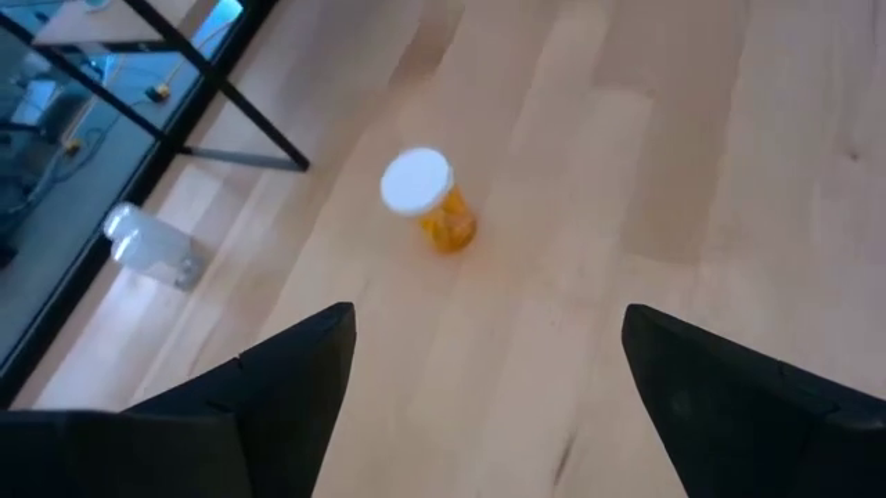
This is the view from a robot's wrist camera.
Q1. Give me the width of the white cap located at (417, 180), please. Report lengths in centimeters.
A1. roughly 4.6 cm

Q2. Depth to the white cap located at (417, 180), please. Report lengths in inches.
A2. roughly 10.7 in

